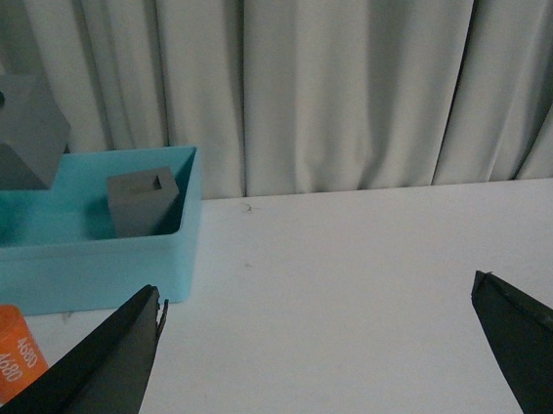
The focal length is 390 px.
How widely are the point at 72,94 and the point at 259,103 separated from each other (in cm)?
26.1

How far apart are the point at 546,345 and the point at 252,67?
49.4 cm

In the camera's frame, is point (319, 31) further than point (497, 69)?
No

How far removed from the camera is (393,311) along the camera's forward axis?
1.450 ft

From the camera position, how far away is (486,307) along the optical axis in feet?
0.320

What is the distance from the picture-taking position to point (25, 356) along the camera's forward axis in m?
0.339

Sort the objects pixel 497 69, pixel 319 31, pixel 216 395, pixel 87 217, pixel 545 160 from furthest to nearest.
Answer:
pixel 545 160 > pixel 87 217 > pixel 497 69 > pixel 319 31 > pixel 216 395

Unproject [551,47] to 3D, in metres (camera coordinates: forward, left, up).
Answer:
(0.565, -0.400, 0.233)

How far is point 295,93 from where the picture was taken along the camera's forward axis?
1.768 feet

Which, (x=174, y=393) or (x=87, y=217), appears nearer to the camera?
(x=174, y=393)

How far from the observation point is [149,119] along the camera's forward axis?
565mm

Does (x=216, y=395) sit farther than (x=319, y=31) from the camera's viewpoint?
No

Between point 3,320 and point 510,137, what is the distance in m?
0.723

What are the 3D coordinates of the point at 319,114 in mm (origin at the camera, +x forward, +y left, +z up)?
(582, -63, 138)

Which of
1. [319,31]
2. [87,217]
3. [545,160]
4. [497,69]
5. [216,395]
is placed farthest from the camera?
[545,160]

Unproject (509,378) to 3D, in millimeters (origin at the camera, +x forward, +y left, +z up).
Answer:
(90, -53, -39)

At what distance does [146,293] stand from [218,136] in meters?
0.519

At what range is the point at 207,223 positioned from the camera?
0.594m

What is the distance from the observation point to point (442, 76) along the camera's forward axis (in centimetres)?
54.5

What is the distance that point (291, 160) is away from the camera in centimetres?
61.6

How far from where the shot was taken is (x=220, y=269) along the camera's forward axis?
506 millimetres

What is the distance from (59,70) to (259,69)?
26.8 centimetres

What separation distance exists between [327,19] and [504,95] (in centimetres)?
29.0
